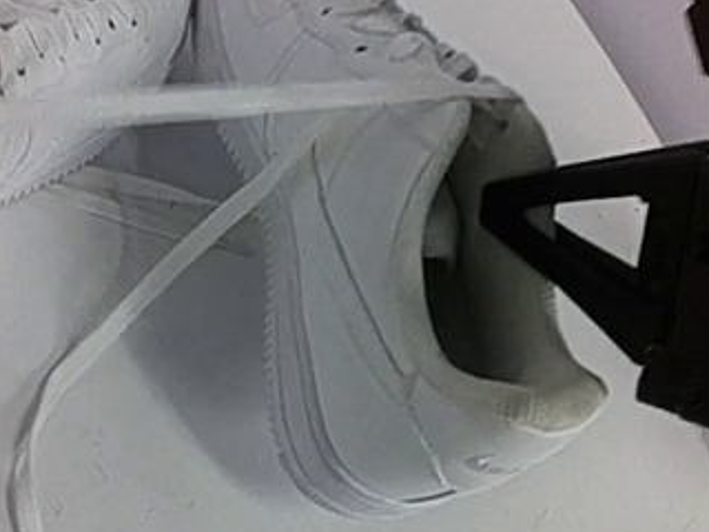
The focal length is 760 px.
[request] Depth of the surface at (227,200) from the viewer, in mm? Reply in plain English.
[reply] The camera sees the surface at (227,200) at a depth of 339 millimeters.
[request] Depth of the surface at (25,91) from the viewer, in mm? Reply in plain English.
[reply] The camera sees the surface at (25,91) at a depth of 203 millimeters.
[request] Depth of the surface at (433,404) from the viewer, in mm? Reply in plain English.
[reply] The camera sees the surface at (433,404) at a depth of 205 millimeters.
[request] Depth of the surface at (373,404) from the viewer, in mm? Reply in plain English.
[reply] The camera sees the surface at (373,404) at a depth of 217 millimeters.
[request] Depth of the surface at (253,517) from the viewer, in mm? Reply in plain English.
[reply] The camera sees the surface at (253,517) at a depth of 291 millimeters.
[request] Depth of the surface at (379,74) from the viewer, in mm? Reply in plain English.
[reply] The camera sees the surface at (379,74) at a depth of 232 millimeters.
